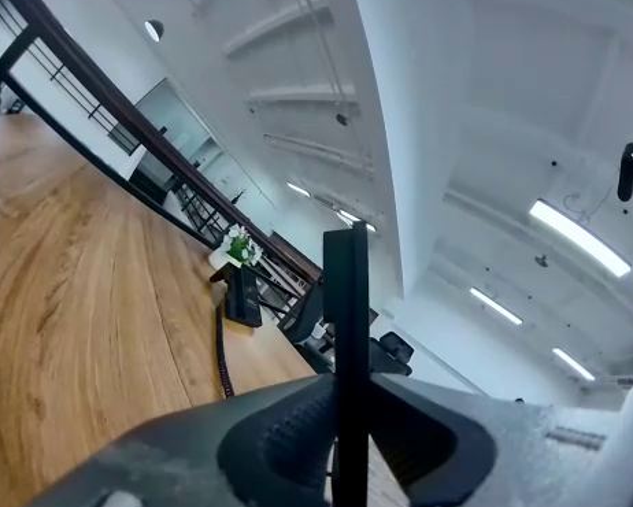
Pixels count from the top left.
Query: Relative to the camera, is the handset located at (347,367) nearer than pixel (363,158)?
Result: Yes
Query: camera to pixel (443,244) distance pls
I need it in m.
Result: 3.965
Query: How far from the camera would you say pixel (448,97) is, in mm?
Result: 1643
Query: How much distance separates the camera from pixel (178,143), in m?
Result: 5.308
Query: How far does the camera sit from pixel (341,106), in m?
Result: 3.210
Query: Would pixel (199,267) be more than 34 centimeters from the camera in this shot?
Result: Yes
